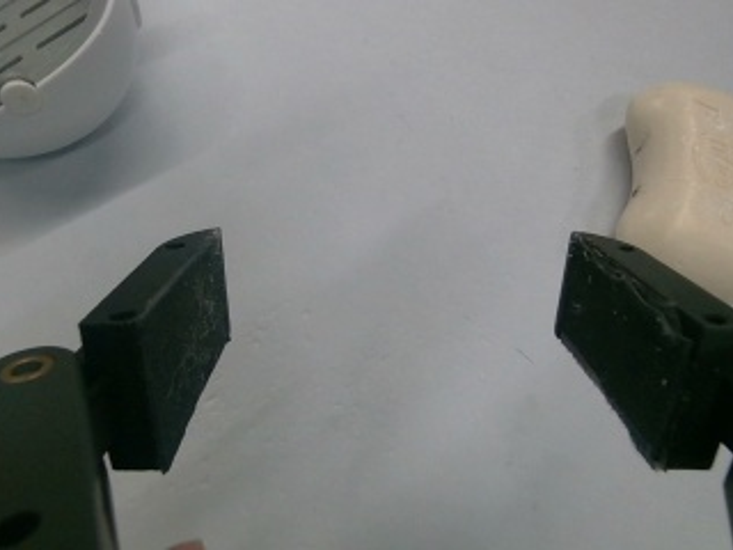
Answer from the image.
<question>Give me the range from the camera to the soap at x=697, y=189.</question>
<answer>about 173 millimetres</answer>
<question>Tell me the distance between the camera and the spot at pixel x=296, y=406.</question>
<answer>about 155 millimetres</answer>
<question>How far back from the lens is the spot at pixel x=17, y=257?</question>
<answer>about 164 millimetres</answer>
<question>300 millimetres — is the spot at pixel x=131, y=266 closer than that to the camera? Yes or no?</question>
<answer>yes</answer>
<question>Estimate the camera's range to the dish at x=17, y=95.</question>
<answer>about 137 millimetres</answer>
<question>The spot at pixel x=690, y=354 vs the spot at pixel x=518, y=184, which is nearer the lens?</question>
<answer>the spot at pixel x=690, y=354</answer>
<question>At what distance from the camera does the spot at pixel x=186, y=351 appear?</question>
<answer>about 87 millimetres</answer>
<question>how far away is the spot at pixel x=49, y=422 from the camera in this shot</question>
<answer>about 60 millimetres</answer>
